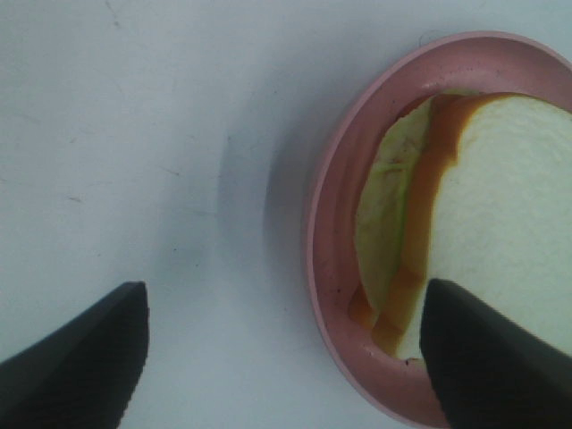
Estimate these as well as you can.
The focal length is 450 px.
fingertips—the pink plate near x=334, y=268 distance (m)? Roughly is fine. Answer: The pink plate near x=334, y=268 is 0.11m away.
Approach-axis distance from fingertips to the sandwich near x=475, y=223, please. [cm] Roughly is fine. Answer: About 9cm along the axis.
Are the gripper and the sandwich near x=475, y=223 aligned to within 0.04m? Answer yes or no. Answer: no
